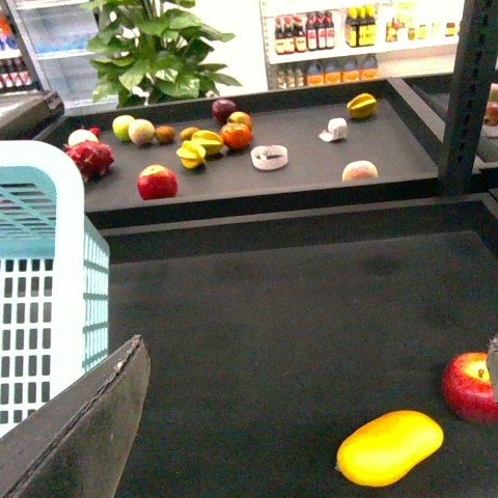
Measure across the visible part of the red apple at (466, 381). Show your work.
Real size ≈ 7.7 cm
Opposite edges: (459, 353), (476, 422)
Apparent size = sqrt((476 - 459)^2 + (422 - 353)^2) = 71 px
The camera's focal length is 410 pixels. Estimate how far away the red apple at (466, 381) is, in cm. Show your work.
Depth = focal length * real size / apparent size = 410 * 7.7 / 71 = 44.5 cm
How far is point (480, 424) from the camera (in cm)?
48.2
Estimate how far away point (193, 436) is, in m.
0.514
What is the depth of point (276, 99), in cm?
141.5
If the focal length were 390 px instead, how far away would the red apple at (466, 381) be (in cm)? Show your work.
Depth = focal length * real size / apparent size = 390 * 7.7 / 71 = 42.3 cm
